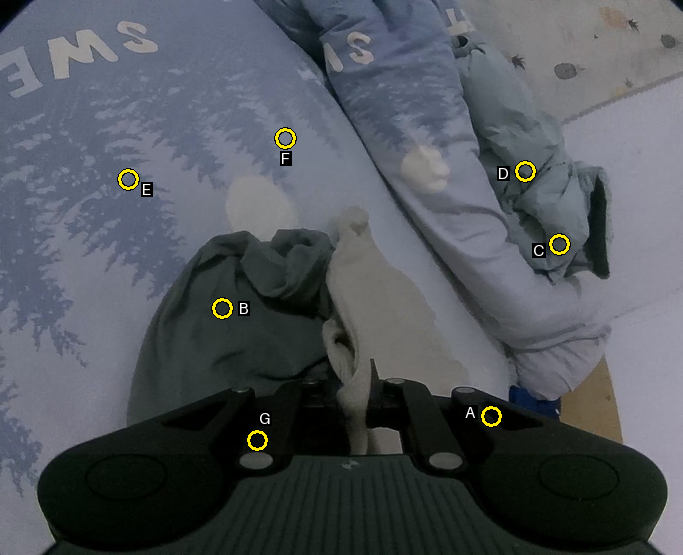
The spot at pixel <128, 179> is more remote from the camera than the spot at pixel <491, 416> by 82 millimeters.
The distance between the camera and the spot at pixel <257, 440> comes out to 67 millimeters.
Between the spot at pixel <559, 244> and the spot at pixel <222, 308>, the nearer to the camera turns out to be the spot at pixel <222, 308>.
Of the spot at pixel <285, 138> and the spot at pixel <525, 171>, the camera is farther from the spot at pixel <525, 171>.
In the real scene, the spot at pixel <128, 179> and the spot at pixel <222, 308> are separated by 112 millimeters, point to point.
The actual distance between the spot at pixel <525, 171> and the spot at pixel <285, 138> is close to 494 millimeters.
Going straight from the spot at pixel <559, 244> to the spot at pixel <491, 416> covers 663 millimeters.
